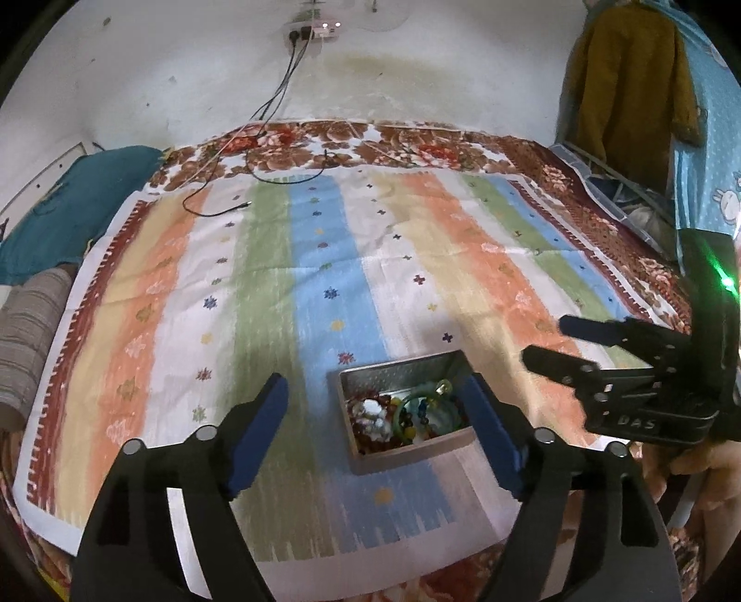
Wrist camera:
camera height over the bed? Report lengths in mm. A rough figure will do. About 305 mm
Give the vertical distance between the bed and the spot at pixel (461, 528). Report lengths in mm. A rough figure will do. About 15 mm
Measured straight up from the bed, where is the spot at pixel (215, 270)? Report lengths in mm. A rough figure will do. About 0 mm
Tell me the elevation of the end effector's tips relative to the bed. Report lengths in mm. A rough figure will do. About 185 mm
